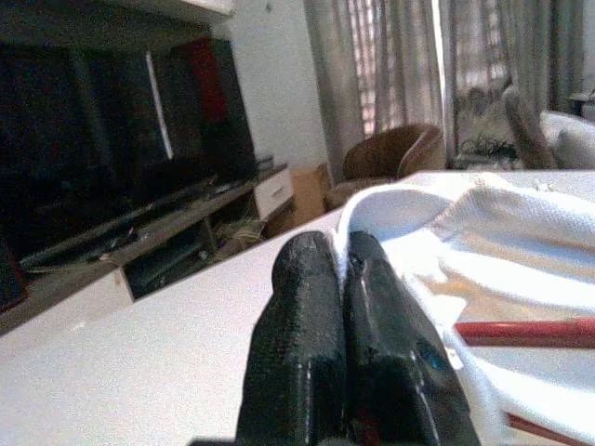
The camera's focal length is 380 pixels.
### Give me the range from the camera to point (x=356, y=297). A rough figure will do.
7cm

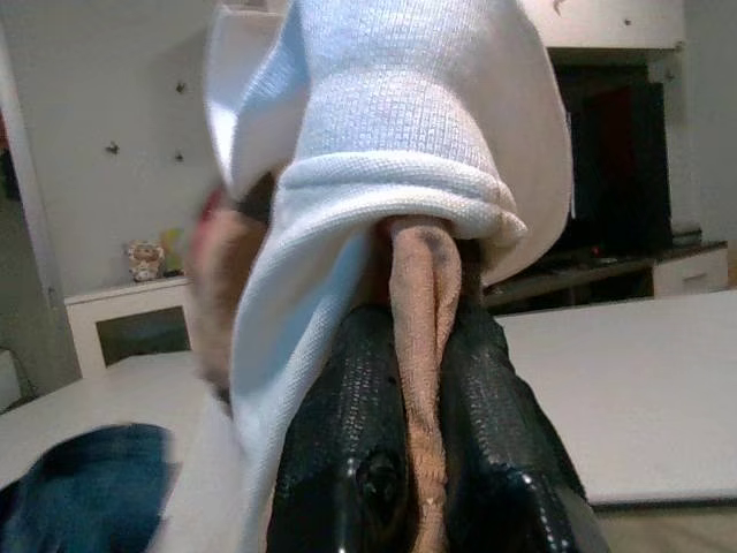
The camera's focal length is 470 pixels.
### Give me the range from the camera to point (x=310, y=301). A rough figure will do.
9cm

